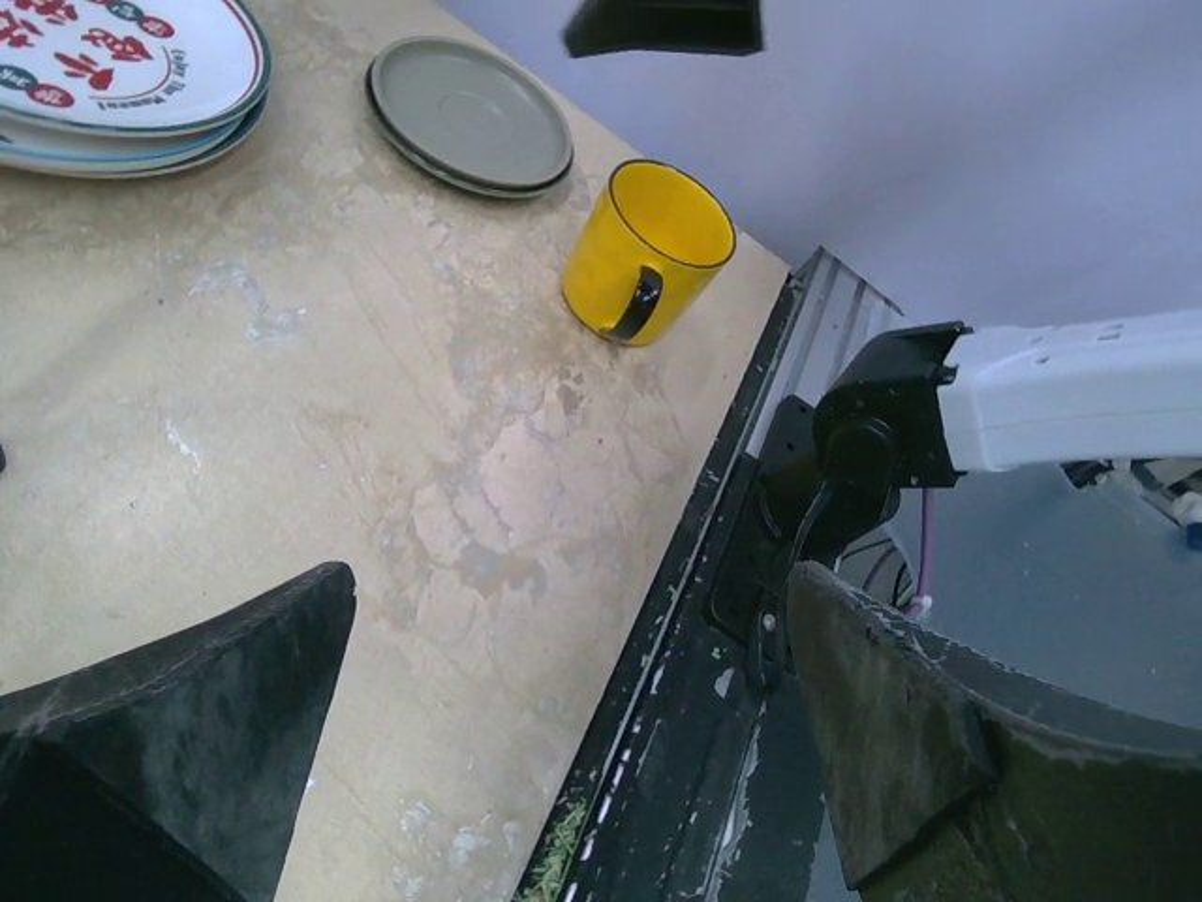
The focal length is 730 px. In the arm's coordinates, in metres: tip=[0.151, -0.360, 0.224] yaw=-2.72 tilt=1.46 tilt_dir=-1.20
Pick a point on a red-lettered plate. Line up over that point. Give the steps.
Red-lettered plate: pixel (119, 66)
Going straight down, the gripper lands at: (383, 778)
Offset right in the picture ~ -0.204 m
Offset up in the picture ~ 0.329 m
Picture right, in the arm's axes = (cos(yaw), sin(yaw)) = (cos(-2.72), sin(-2.72)) = (-0.912, -0.409)
Picture up, in the arm's axes = (-sin(yaw), cos(yaw)) = (0.409, -0.912)
Move = offset right * picture right + offset up * picture up = -0.204 * (-0.912, -0.409) + 0.329 * (0.409, -0.912) = (0.321, -0.217) m
Target = tip + move = (0.151, -0.360) + (0.321, -0.217) = (0.472, -0.577) m
Length of the move = sqrt(0.321**2 + (-0.217)**2) = 0.387 m
Lined up before the move (within 0.02 m)? 0.387 >= 0.02, so no
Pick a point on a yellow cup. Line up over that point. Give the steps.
Yellow cup: pixel (615, 267)
Going straight down, the gripper lands at: (383, 778)
Offset right in the picture ~ 0.077 m
Offset up in the picture ~ 0.279 m
Picture right, in the arm's axes = (cos(yaw), sin(yaw)) = (cos(-2.72), sin(-2.72)) = (-0.912, -0.409)
Picture up, in the arm's axes = (-sin(yaw), cos(yaw)) = (0.409, -0.912)
Move = offset right * picture right + offset up * picture up = 0.077 * (-0.912, -0.409) + 0.279 * (0.409, -0.912) = (0.044, -0.286) m
Target = tip + move = (0.151, -0.360) + (0.044, -0.286) = (0.195, -0.646) m
Length of the move = sqrt(0.044**2 + (-0.286)**2) = 0.289 m
Lined up before the move (within 0.02 m)? 0.289 >= 0.02, so no
